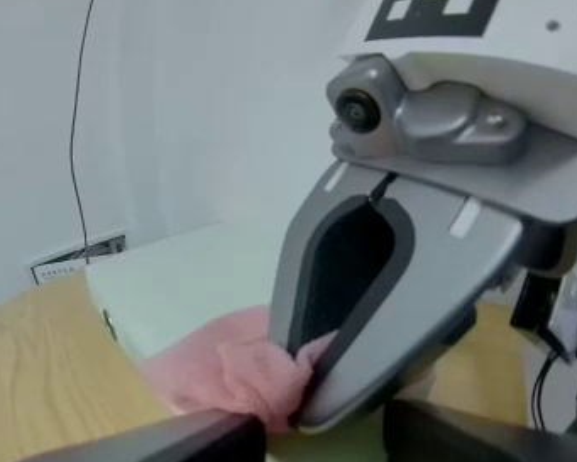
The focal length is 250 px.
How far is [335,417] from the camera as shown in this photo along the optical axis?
82 mm

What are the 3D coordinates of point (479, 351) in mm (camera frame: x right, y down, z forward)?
(186, 112, 189)

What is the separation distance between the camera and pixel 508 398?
0.134m

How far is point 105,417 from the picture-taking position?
141 mm

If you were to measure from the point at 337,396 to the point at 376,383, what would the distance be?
1.7 cm

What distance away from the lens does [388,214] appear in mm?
100

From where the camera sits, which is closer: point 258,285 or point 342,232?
point 342,232

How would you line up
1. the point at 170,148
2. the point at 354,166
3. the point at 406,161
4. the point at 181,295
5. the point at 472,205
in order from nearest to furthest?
the point at 472,205 → the point at 406,161 → the point at 354,166 → the point at 181,295 → the point at 170,148

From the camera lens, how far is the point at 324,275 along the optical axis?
0.382ft

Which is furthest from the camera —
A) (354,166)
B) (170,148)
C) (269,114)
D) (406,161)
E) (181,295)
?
(170,148)

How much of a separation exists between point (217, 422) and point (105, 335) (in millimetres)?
237

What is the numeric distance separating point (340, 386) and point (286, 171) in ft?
1.302

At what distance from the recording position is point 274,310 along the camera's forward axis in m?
0.119

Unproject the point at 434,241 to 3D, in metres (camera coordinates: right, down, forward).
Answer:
(0.052, 0.002, 0.083)

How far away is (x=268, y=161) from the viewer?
0.468 meters

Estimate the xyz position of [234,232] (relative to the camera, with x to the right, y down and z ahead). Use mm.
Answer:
(-73, 2, 346)

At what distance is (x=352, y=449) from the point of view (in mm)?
84

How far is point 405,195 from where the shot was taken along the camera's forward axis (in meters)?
0.098

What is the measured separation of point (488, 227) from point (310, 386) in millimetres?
91

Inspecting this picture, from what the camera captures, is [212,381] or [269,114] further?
[269,114]

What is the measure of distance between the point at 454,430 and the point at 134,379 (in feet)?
0.753

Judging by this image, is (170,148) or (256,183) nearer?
(256,183)

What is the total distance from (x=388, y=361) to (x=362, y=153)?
88mm
